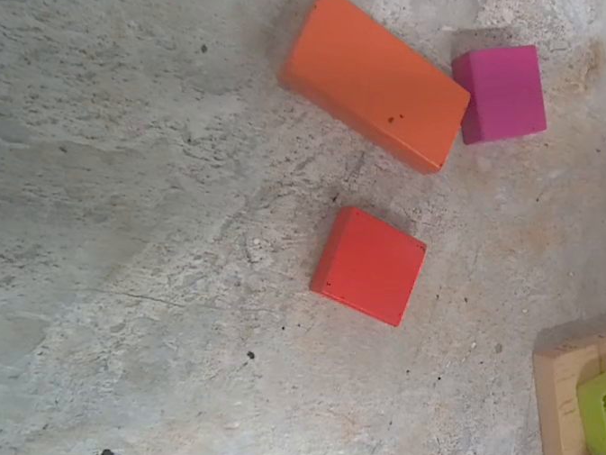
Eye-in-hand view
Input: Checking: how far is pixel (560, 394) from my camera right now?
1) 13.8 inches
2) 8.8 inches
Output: 2) 8.8 inches
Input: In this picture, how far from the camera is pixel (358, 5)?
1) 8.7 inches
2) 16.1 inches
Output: 1) 8.7 inches
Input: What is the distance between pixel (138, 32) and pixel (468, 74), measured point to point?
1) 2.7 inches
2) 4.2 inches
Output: 2) 4.2 inches
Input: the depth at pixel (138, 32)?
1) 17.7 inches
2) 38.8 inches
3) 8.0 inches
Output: 3) 8.0 inches
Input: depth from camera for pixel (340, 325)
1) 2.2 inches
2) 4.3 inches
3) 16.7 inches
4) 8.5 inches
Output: 4) 8.5 inches
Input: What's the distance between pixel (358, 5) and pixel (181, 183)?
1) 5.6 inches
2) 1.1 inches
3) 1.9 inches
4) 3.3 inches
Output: 4) 3.3 inches
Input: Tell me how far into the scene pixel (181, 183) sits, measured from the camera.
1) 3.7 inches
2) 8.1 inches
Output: 2) 8.1 inches
